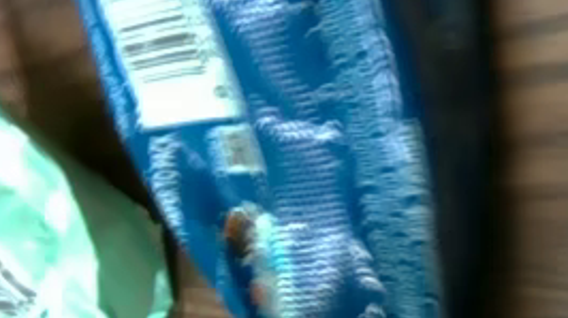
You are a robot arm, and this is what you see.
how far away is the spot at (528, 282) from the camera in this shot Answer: 0.098 m
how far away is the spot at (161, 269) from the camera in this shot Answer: 0.150 m
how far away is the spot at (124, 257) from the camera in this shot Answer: 0.136 m
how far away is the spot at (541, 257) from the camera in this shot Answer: 0.096 m
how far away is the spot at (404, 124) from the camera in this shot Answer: 0.081 m
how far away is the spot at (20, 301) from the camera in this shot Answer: 0.139 m
